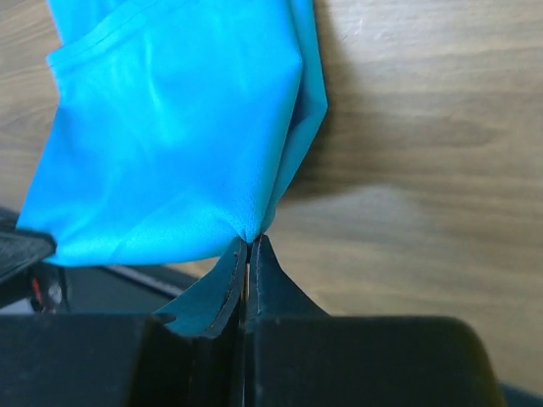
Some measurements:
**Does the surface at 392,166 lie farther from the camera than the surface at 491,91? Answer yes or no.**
yes

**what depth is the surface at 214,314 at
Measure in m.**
Estimated at 0.076 meters.

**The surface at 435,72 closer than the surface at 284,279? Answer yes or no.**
no

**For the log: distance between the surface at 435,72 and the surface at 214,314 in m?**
It's about 0.130 meters.

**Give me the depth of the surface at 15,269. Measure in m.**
About 0.258 meters.

